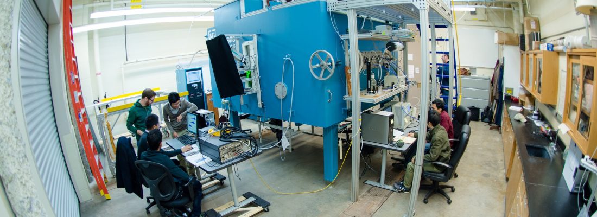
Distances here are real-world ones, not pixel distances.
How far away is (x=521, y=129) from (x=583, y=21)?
1.72 m

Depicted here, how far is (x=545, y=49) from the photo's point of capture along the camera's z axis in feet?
10.8

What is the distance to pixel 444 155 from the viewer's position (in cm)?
345

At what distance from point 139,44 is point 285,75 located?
512cm

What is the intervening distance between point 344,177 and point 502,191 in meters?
2.09

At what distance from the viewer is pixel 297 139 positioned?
629cm

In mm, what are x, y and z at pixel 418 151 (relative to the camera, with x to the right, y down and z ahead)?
(1254, 446, 3016)

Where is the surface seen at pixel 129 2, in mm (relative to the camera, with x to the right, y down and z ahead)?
(-3837, -2408, 6531)

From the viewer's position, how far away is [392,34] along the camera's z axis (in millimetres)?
3936

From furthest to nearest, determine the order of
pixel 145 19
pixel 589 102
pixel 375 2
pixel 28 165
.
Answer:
pixel 145 19 → pixel 375 2 → pixel 589 102 → pixel 28 165

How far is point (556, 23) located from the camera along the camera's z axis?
12.2 ft

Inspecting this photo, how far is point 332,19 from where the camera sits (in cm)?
354

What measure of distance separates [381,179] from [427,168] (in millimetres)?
682

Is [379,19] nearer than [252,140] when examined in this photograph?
No

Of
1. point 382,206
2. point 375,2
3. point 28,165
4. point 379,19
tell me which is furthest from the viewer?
point 379,19

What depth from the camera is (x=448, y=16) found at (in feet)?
13.3

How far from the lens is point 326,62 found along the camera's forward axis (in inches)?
137

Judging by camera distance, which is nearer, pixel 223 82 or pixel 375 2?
pixel 375 2

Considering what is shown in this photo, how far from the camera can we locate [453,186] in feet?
13.1

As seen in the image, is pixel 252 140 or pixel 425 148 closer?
pixel 252 140

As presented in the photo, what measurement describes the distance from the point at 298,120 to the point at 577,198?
2858mm

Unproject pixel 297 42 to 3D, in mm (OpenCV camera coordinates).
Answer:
(-18, -860, 3754)

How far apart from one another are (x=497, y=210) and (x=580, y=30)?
208 centimetres
